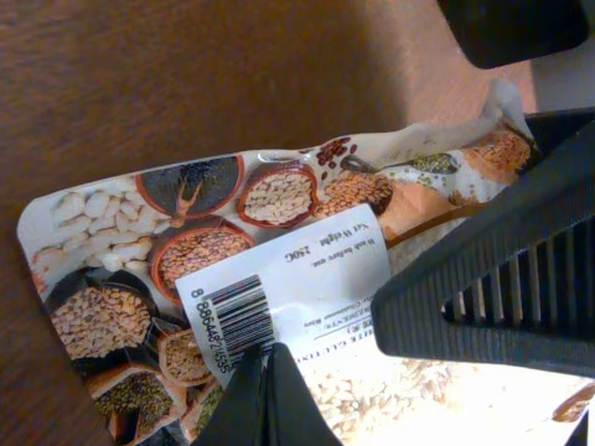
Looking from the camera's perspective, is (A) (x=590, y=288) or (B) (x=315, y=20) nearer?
(A) (x=590, y=288)

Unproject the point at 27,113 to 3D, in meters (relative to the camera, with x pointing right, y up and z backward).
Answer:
(-0.051, 0.021, -0.072)

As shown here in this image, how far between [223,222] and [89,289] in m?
0.032

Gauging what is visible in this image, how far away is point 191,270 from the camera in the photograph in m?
0.090

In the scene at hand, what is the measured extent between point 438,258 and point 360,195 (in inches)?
0.97

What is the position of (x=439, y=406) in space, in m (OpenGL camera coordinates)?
(0.041, -0.054, -0.120)

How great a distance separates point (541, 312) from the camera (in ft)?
0.318

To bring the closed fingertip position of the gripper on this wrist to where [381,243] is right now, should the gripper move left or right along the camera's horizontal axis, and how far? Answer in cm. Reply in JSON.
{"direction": "right", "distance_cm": 2.9}

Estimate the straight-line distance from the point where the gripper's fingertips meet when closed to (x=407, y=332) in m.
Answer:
0.034

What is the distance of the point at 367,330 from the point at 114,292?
0.207 ft

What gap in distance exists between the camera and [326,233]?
3.94 inches

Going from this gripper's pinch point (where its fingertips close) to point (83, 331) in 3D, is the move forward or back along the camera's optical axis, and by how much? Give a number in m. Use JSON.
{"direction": "back", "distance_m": 0.019}

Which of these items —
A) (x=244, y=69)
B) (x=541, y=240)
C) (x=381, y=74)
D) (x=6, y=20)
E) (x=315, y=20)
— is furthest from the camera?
(x=381, y=74)

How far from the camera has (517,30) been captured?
134mm

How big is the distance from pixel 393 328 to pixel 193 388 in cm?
4.8

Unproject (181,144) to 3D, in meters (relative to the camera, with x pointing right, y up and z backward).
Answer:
(-0.029, 0.020, -0.098)

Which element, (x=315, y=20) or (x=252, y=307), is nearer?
(x=252, y=307)

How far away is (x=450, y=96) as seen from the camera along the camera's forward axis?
0.810 feet

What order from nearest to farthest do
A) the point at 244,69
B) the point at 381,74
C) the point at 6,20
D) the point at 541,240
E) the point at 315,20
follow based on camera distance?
the point at 6,20 → the point at 541,240 → the point at 244,69 → the point at 315,20 → the point at 381,74

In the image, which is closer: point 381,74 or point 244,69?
point 244,69

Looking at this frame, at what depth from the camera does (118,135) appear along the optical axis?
0.085m

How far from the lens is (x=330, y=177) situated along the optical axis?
0.102 m

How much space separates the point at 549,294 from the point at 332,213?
5.3 centimetres

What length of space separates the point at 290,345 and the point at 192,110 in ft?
0.210

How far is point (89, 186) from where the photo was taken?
0.077 m

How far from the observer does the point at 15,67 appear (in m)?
0.071

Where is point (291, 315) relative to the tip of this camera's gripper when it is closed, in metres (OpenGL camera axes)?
(0.006, 0.011, -0.004)
